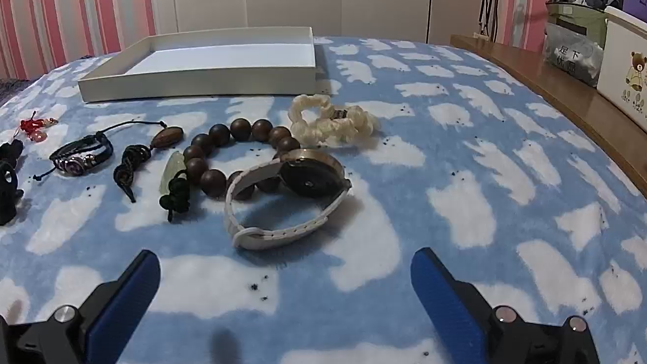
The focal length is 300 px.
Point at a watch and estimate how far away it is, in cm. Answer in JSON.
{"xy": [308, 172], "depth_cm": 18.6}
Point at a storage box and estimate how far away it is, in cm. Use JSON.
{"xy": [270, 69], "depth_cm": 32.9}
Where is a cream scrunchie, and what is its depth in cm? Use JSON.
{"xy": [350, 125], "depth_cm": 24.3}
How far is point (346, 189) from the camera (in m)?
0.189
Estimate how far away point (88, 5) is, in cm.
157.0
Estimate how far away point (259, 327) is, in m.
0.129
